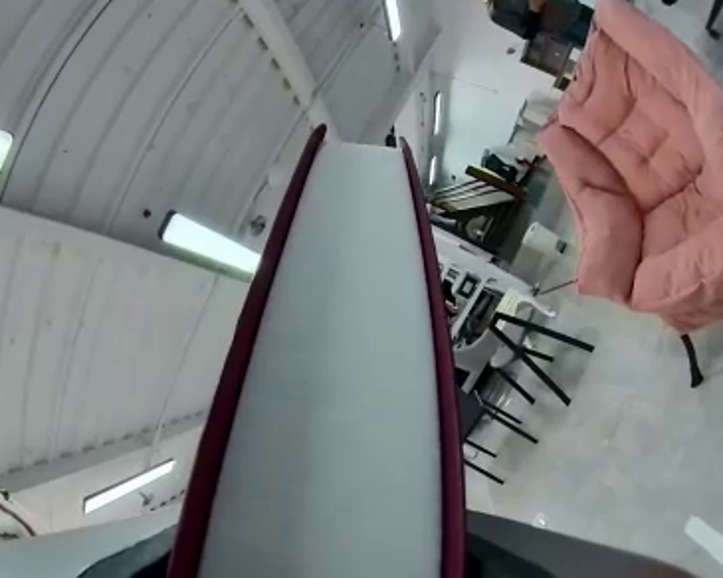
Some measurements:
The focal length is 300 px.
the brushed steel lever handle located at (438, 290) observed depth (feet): Not in the image.
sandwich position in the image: No sandwich in this image.
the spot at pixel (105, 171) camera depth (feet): 5.0
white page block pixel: (339, 487)
